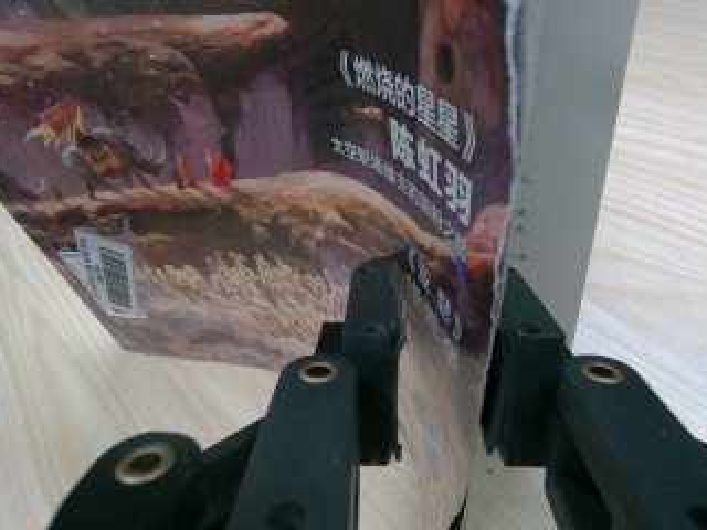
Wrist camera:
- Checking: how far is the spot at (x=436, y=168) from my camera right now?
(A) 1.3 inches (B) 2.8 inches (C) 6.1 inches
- B
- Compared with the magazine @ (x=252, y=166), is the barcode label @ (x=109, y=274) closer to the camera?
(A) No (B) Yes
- A
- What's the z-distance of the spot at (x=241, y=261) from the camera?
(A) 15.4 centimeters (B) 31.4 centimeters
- A
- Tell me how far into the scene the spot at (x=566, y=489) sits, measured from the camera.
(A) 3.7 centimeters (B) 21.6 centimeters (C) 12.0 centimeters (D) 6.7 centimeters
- D
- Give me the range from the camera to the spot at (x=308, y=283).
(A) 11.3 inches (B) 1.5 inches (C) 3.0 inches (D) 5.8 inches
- D
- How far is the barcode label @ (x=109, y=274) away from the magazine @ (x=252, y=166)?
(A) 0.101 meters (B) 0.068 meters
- A
